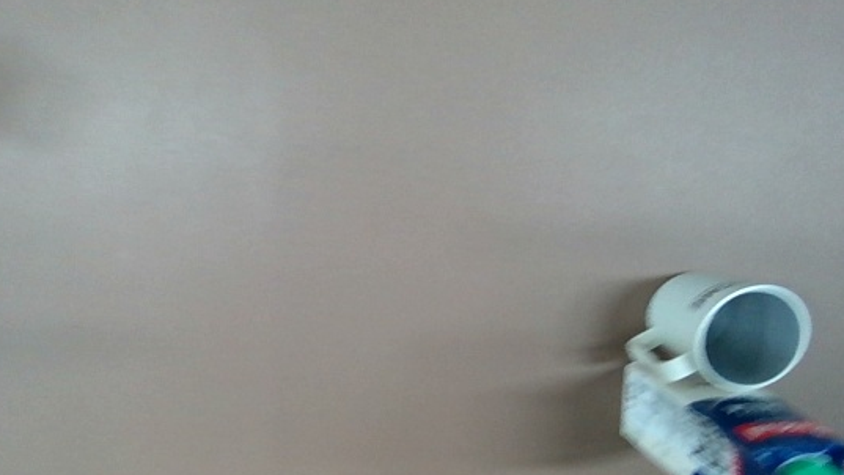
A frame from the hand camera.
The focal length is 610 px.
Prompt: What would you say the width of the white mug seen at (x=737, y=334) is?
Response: It measures about 8.4 centimeters.

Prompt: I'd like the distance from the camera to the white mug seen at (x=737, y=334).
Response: Somewhere near 51.9 centimeters.

